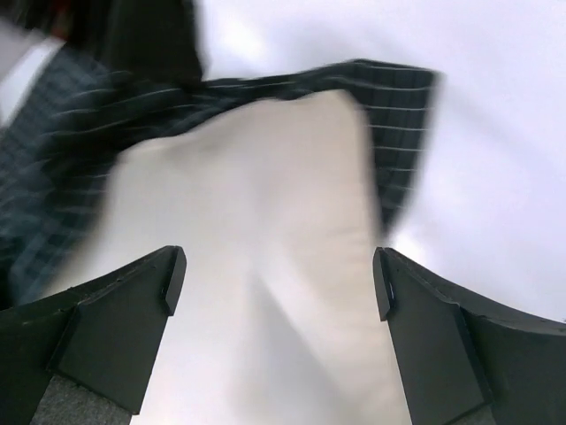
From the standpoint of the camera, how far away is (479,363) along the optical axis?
69 mm

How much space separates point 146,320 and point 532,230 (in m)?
0.24

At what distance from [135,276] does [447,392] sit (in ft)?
0.31

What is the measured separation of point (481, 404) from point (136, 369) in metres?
0.10

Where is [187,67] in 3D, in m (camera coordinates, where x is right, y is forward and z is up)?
(-0.061, 0.206, 0.085)

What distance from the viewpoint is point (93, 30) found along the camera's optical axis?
6.10 inches

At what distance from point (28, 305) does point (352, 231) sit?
0.678ft

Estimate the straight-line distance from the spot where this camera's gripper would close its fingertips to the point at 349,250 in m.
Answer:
0.12

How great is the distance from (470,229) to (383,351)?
0.337 feet

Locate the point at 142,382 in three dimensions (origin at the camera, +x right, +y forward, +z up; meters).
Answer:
(-0.050, 0.115, -0.058)

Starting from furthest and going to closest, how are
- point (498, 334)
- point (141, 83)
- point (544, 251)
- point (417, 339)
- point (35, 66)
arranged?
point (35, 66), point (141, 83), point (544, 251), point (417, 339), point (498, 334)

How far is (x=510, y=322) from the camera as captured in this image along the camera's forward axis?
0.07 meters

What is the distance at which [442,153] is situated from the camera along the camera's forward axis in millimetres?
260

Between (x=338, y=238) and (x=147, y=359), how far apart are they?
0.552 ft

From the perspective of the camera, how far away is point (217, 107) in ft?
1.06

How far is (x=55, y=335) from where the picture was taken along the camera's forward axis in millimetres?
73

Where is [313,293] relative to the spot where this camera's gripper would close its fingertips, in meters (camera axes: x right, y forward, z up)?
(0.023, 0.108, -0.043)

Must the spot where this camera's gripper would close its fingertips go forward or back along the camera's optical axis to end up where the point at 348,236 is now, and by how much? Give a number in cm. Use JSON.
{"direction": "forward", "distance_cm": 11.0}

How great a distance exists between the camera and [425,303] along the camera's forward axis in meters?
0.10

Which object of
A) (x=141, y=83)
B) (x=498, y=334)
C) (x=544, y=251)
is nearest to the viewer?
(x=498, y=334)

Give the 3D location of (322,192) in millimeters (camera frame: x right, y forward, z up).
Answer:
(25, 273, 14)

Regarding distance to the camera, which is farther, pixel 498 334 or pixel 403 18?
pixel 403 18

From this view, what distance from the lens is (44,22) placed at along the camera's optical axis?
152 mm

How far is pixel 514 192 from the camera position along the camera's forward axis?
0.24m

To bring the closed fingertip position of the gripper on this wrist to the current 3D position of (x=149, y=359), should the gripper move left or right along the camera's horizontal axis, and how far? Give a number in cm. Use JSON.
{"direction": "left", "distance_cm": 4.4}

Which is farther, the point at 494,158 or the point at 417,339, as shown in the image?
the point at 494,158

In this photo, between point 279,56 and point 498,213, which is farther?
point 279,56
